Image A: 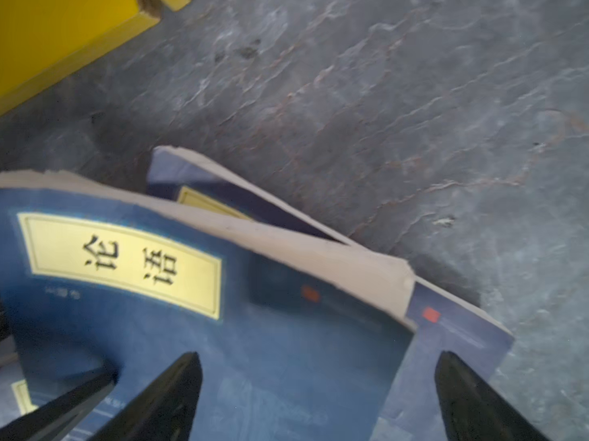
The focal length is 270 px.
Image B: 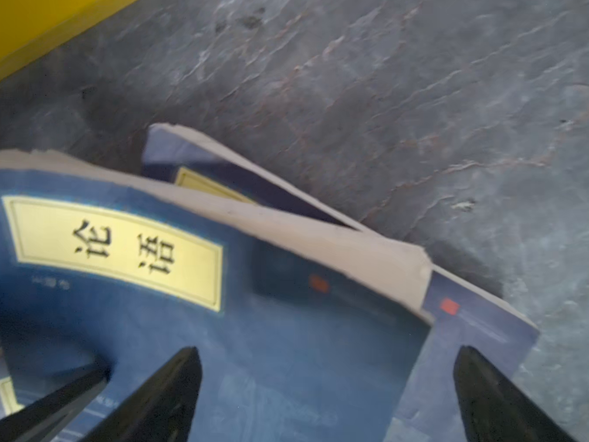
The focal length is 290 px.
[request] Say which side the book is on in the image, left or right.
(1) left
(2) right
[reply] (1)
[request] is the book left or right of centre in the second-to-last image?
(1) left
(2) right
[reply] (1)
